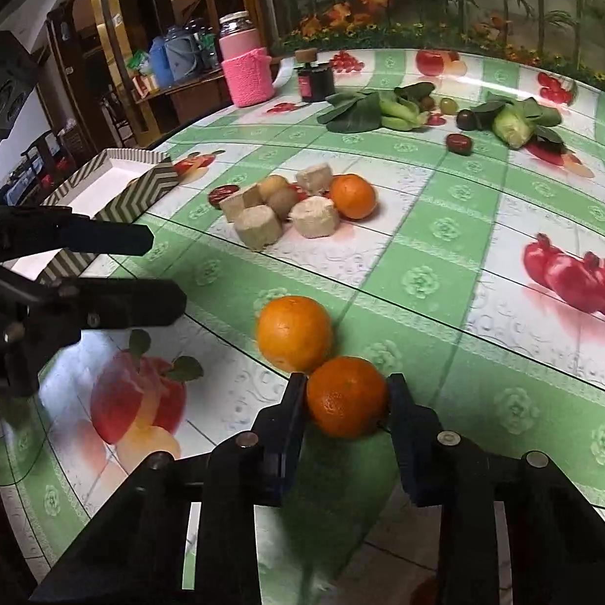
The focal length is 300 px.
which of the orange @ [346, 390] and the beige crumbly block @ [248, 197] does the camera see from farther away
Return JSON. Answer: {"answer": "beige crumbly block"}
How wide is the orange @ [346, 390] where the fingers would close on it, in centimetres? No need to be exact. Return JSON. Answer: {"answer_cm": 3}
